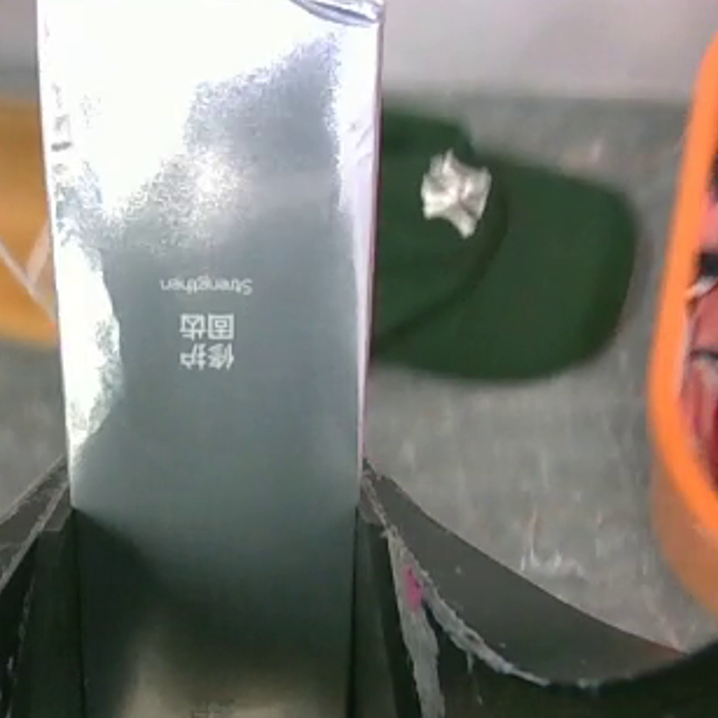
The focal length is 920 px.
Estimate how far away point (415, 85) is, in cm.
61.6
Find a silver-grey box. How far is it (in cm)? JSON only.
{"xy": [211, 113], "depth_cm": 10.3}
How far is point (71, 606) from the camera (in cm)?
10.6
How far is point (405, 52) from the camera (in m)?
0.601
